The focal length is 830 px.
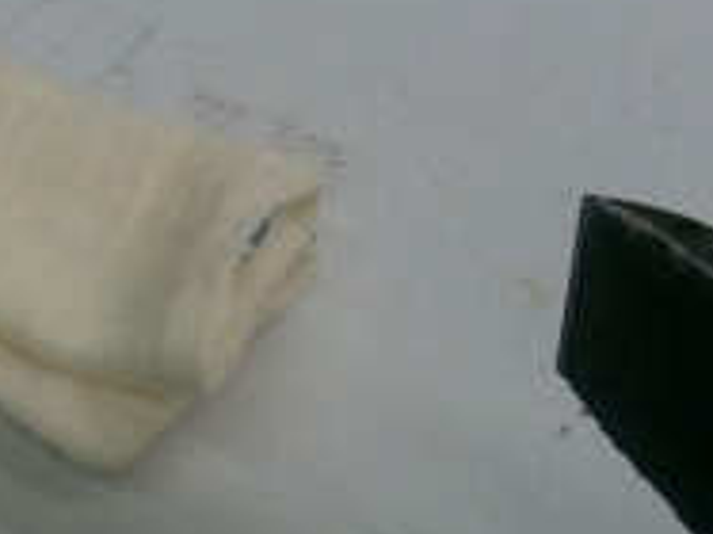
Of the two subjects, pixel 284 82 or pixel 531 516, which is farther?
pixel 284 82

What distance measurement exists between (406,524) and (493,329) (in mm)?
49

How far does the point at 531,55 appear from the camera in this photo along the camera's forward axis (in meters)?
0.26

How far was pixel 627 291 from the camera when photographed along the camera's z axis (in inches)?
3.88

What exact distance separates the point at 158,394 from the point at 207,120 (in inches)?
3.66

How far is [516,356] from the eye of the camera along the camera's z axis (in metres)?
0.18

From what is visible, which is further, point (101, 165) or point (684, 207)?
point (684, 207)

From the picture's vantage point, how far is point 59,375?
151 millimetres

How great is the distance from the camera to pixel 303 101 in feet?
0.75

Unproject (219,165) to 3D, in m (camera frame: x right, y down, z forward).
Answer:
(-0.030, -0.022, 0.180)

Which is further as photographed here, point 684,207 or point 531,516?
point 684,207

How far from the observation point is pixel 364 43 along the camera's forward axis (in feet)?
0.82

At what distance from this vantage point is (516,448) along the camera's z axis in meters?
0.17

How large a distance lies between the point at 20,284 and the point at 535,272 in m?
0.11

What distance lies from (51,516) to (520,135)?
5.99 inches

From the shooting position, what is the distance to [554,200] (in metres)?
0.22

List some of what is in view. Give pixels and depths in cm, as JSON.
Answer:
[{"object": "mat", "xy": [516, 5], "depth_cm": 27.3}]

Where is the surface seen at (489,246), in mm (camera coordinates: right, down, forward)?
(29, -5, 203)
